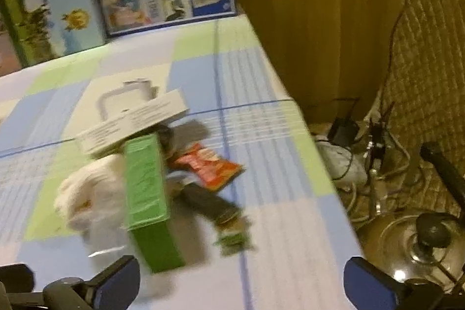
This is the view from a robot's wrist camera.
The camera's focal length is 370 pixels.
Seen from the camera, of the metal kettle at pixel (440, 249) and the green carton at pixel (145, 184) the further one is the metal kettle.
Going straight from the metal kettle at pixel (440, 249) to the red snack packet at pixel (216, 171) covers twelve inches.
